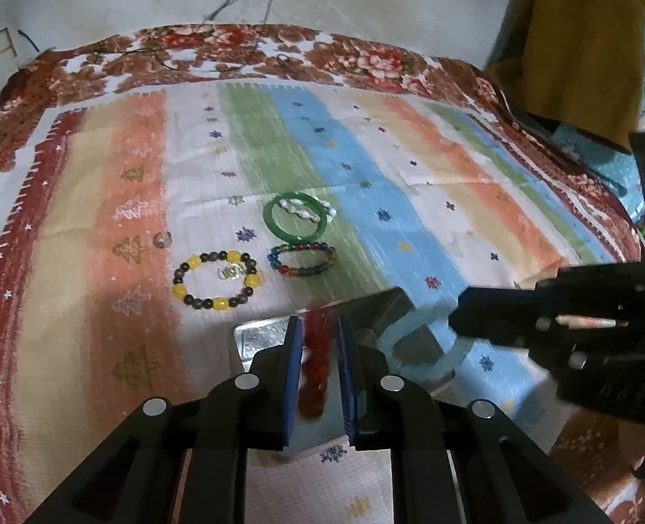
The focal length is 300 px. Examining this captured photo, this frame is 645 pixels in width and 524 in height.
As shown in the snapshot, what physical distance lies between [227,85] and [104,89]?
1.050 ft

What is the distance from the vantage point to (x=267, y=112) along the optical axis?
53.1 centimetres

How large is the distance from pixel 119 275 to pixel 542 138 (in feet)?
4.64

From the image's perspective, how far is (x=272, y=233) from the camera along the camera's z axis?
339mm

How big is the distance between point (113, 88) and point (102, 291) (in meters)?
0.58

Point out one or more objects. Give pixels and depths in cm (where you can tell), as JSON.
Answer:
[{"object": "white bead bracelet", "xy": [307, 214]}, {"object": "multicolour bead bracelet", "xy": [302, 260]}, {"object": "grey metal tray", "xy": [261, 336], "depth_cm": 19.9}, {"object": "red bead bracelet", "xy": [314, 365]}, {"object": "yellow-and-dark bead bracelet", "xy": [217, 280]}]

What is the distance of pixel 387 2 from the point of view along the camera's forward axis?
32.88 inches

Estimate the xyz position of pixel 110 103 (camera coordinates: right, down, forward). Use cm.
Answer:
(-45.3, -33.4, 45.3)

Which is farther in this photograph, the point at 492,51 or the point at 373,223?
the point at 492,51

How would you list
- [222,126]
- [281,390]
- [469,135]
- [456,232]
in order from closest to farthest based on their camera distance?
[281,390]
[456,232]
[222,126]
[469,135]

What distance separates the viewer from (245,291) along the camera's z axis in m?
0.28

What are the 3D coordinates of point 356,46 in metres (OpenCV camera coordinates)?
(0.125, -0.762, 0.857)

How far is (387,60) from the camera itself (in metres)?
0.88

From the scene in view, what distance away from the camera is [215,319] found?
256 millimetres

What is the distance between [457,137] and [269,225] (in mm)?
627

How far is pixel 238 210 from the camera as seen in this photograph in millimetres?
350

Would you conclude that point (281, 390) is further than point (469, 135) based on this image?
No

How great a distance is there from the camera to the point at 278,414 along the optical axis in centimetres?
7.1
